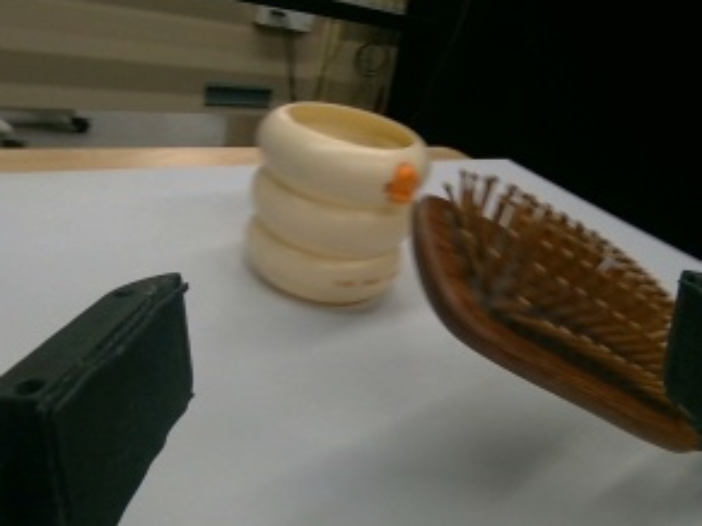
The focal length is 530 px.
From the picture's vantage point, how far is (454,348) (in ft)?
1.022

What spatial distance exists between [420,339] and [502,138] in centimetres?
142.1

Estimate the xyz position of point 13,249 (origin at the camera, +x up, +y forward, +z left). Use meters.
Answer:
(0.008, 0.301, 0.190)

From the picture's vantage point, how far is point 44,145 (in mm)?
1791

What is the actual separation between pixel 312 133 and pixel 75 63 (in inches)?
50.06

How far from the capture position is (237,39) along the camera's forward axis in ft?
4.798

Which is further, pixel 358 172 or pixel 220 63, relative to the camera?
pixel 220 63

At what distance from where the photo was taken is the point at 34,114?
1902 mm

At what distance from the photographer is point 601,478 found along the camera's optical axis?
246mm

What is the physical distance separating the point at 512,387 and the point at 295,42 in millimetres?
1478

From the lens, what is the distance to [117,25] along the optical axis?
128.6 cm

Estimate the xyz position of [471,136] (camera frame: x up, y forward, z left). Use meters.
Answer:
(0.400, 1.638, -0.382)

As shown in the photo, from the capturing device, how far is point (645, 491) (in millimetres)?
245

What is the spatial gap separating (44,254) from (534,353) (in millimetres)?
273

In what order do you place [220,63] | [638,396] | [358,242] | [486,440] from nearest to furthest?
[638,396] < [486,440] < [358,242] < [220,63]

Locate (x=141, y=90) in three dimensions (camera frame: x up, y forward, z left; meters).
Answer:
(0.460, 1.410, 0.557)

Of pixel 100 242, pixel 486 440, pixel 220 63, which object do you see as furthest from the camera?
pixel 220 63

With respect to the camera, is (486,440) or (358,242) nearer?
(486,440)

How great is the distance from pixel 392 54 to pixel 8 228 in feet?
5.367

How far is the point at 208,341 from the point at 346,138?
0.153 metres

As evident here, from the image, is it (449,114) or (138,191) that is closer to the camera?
(138,191)

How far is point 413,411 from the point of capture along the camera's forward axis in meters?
0.259

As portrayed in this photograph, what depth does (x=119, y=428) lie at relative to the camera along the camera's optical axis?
7.2 cm
